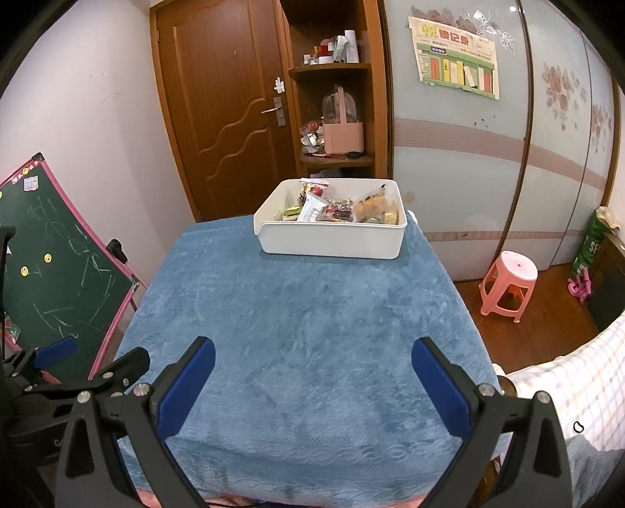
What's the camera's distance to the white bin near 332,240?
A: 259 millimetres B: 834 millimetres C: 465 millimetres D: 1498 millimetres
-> C
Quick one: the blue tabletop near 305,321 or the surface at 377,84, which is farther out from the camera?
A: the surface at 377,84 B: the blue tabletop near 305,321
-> A
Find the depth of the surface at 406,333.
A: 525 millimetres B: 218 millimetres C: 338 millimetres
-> C
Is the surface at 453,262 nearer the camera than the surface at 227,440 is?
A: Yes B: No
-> B
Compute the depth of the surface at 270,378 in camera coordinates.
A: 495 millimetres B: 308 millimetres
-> B
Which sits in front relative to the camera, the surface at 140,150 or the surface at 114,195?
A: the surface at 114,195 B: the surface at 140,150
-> A
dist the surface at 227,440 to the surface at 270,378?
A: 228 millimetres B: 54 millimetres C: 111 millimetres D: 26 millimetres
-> C
